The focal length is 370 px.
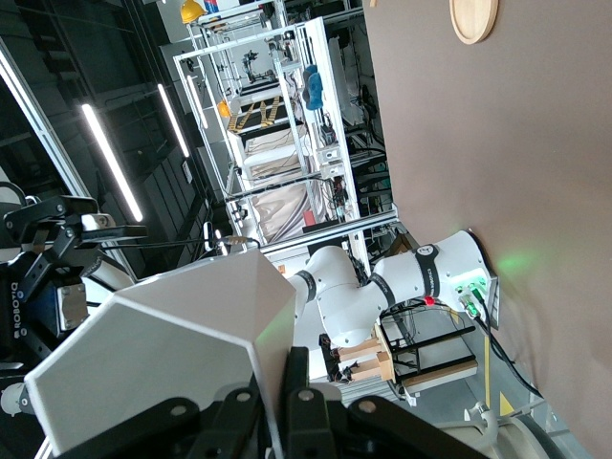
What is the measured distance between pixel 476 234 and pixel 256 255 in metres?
0.829

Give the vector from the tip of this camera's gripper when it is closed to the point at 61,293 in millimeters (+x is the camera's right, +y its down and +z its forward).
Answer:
(-202, -6, 153)

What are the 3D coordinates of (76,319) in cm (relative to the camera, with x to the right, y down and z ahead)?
(-20.5, 7.8, 32.3)

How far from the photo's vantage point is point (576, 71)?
0.474 meters

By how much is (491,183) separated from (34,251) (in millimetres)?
768

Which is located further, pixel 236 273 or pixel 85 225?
pixel 85 225

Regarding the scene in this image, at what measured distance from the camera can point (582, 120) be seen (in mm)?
484

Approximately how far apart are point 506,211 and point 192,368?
2.367 feet

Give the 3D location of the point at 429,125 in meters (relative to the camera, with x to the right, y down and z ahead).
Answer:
(0.331, -0.287, 1.006)

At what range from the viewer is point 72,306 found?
1.062 ft

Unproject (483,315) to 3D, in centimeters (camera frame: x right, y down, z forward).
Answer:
(42.8, 20.6, 90.0)

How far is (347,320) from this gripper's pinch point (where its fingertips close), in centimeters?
68.5

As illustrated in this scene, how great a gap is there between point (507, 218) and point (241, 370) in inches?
27.61

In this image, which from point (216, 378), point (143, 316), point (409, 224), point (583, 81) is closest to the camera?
point (143, 316)

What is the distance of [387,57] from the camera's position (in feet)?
3.958

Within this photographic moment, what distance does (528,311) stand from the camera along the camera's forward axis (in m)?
0.749

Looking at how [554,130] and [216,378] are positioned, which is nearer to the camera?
[216,378]

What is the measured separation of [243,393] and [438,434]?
0.059m

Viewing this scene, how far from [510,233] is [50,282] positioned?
2.496 feet

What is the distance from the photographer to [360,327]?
0.832m

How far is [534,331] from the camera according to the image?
745 mm

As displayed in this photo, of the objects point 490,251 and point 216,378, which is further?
point 490,251

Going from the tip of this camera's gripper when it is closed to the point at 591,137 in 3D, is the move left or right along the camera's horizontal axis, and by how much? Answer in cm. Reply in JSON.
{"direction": "right", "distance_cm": 38.0}

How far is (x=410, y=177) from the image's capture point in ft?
4.255

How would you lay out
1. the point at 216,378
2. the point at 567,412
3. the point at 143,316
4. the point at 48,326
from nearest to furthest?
the point at 143,316 → the point at 216,378 → the point at 48,326 → the point at 567,412

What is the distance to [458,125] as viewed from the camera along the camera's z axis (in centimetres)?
84.0

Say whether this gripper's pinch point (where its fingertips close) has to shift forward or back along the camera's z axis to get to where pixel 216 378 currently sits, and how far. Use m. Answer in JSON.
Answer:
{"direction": "forward", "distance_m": 0.019}
